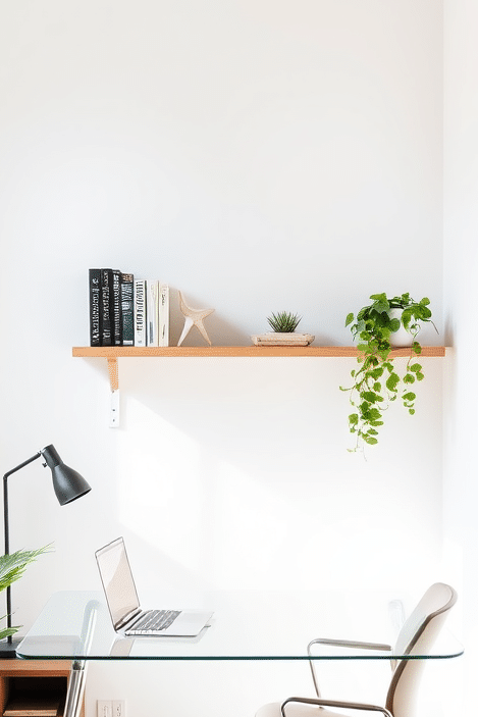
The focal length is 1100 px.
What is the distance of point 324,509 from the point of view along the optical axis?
3.93 meters

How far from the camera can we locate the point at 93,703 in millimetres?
3858

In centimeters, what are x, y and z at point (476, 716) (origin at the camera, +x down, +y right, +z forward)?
(112, 75, 338)

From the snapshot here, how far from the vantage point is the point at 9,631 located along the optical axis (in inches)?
138

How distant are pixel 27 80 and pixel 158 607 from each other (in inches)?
76.9

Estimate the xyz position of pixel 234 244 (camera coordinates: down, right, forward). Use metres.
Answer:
(-0.40, -0.02, 3.96)

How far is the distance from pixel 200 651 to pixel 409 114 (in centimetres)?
227

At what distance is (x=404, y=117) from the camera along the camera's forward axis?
4.00 metres

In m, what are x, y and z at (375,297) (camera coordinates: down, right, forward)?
(-0.20, 0.46, 3.74)

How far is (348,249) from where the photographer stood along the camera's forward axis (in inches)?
156

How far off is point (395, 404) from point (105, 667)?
141 centimetres

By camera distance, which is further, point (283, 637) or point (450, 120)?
point (450, 120)

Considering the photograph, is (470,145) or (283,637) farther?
(470,145)

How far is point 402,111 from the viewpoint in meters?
4.00

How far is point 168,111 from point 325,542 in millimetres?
1631

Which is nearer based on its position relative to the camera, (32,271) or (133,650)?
(133,650)

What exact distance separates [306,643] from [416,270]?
180 centimetres

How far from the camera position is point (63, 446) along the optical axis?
3909 mm

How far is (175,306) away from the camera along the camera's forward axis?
391 cm

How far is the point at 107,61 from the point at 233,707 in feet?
7.71

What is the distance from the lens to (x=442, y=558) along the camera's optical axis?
391 cm
